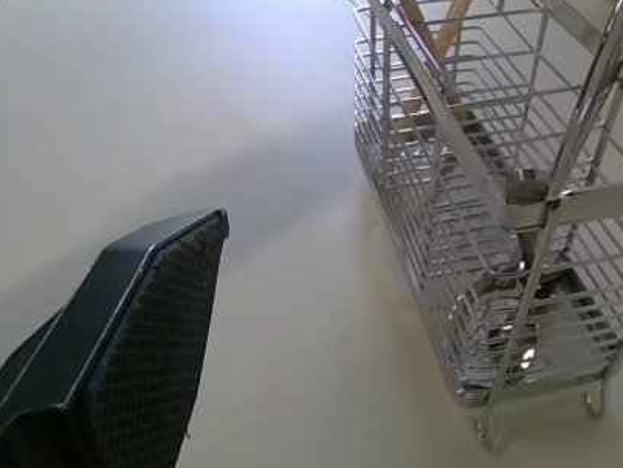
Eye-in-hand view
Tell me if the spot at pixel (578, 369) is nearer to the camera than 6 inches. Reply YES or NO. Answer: NO
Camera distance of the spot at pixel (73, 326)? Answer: about 67 millimetres
